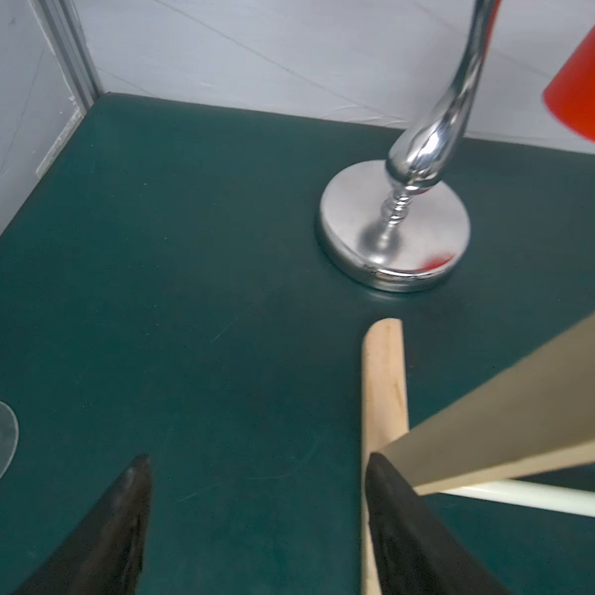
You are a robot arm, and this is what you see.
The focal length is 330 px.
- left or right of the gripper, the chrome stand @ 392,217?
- right
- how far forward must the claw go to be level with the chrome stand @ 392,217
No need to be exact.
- 0.25 m
